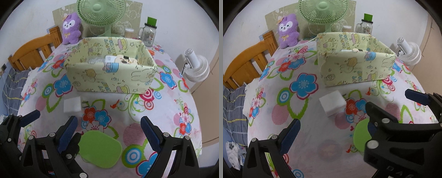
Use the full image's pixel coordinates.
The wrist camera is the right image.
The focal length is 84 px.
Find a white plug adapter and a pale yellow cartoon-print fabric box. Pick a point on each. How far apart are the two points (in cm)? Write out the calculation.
White plug adapter: pixel (332, 102), depth ≈ 16.6 cm
Pale yellow cartoon-print fabric box: pixel (354, 68), depth ≈ 16.8 cm
Difference across the image ≈ 8.5 cm
Depth difference = 16.8 - 16.6 = 0.2 cm
Straight-line distance = √(difference across the image² + depth difference²) = √(8.5² + 0.2²) = 8.5 cm
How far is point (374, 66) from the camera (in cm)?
16.9
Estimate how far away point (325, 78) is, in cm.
18.2
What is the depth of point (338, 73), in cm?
17.7
